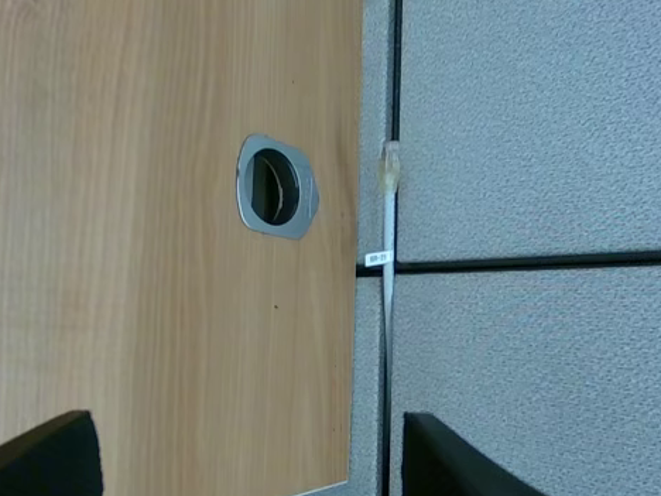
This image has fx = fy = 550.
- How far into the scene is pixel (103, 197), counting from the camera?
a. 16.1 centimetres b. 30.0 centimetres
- b. 30.0 centimetres
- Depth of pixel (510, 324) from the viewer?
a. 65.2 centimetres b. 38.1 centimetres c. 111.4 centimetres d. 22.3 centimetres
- b. 38.1 centimetres
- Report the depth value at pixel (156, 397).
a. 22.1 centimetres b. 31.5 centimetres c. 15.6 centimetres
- b. 31.5 centimetres
